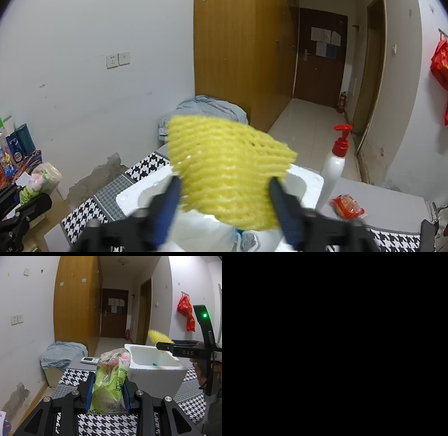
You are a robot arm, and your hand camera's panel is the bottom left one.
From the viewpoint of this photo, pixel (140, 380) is 8.1 inches away.
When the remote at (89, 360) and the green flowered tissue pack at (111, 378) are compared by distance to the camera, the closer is the green flowered tissue pack.
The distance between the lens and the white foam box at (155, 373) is 7.8 inches.
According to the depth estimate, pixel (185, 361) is 23.5 inches from the camera.
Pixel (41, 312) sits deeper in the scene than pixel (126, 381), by 34.2 inches.
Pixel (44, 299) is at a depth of 37.7 inches.
